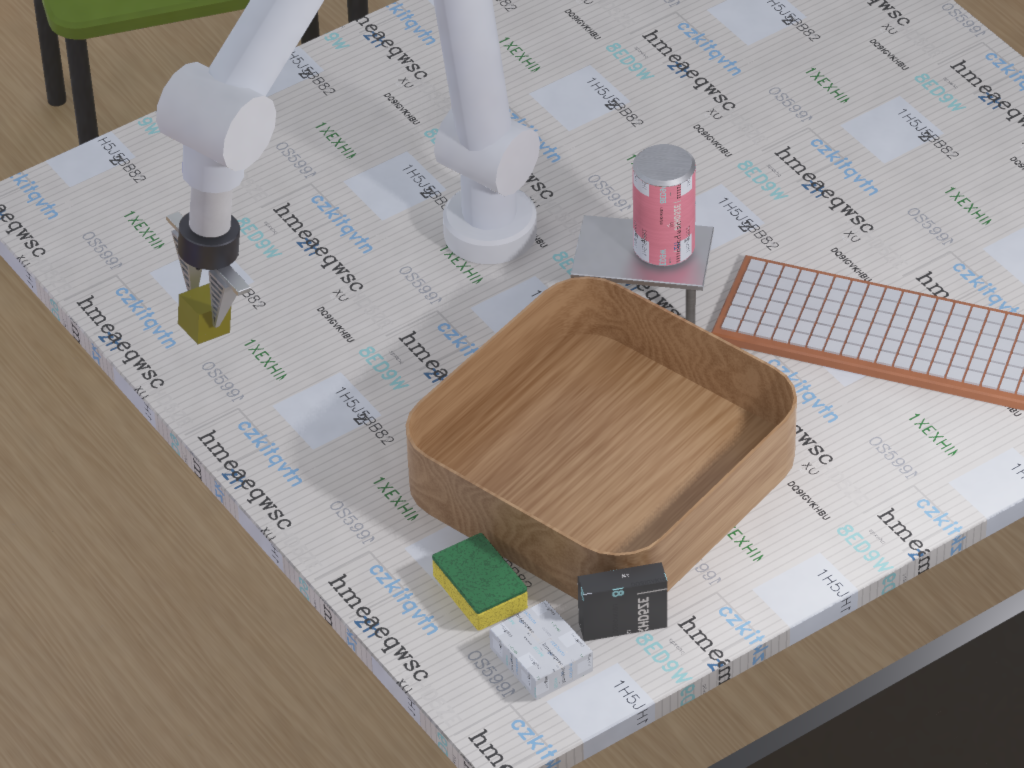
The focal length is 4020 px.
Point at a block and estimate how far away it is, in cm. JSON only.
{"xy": [200, 315], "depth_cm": 397.2}
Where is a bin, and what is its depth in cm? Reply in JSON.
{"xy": [601, 437], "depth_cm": 418.9}
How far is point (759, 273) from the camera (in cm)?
433.9
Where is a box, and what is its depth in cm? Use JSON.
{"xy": [541, 650], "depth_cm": 394.6}
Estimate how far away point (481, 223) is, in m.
4.37
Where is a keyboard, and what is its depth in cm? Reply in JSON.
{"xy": [876, 331], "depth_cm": 427.1}
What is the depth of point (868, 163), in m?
4.49
